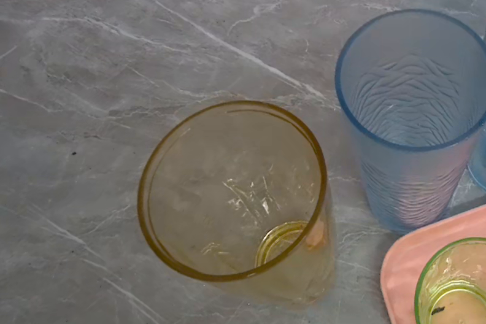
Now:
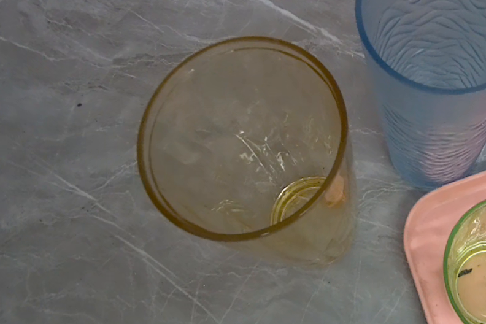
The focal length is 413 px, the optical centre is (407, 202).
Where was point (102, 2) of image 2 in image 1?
[101, 58]
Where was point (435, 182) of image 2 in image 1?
[409, 226]
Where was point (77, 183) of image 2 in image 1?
[67, 228]
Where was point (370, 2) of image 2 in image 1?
[349, 70]
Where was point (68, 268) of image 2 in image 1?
[54, 310]
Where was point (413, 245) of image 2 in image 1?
[389, 285]
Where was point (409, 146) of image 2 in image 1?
[384, 194]
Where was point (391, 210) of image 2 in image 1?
[369, 252]
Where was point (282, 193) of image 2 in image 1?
[266, 236]
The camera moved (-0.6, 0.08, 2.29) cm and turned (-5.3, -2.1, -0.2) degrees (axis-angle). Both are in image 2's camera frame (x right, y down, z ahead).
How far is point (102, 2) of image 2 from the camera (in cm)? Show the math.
In image 1: (101, 58)
Lens distortion: small, but non-square pixels can throw off triangulation
Depth by eye ≈ 35.0 cm
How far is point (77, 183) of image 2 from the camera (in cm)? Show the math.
In image 1: (67, 228)
Lens distortion: small
With the camera's turn undone = (67, 228) rotated by (5.3, 2.1, 0.2) degrees = (92, 188)
Disparity in x = 92 - 77 = 15 px
Pixels from centre = 92 - 407 = -315 px
Depth = (focal length × move right - pixels from centre × move ahead) / disparity = (413 × (-0.6) - (-315) × 2.29) / 15 = (-247.8 - (-721.35)) / 15 = 473.55 / 15 = 31.6 cm
